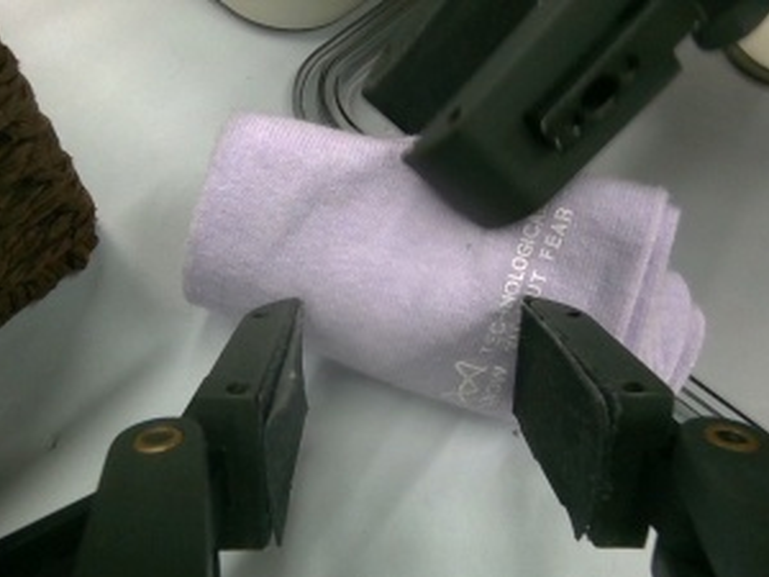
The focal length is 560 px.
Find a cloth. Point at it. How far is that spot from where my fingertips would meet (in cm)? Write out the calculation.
Where the fingertips would meet: pixel (407, 344), depth ≈ 11.4 cm
Cloth: pixel (367, 242), depth ≈ 10.2 cm
Forward = object depth - fingertip depth = 10.2 - 11.4 = -1.2 cm
Right of the fingertips ≈ -0.8 cm
Down from the fingertips ≈ -1.9 cm
Total distance = sqrt(forward^2 + right^2 + down^2) = sqrt((-1.2)^2 + (-0.8)^2 + (-1.9)^2) = 2.4 cm
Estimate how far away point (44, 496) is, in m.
0.105
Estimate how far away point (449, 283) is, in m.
0.101
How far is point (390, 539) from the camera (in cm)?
11.0
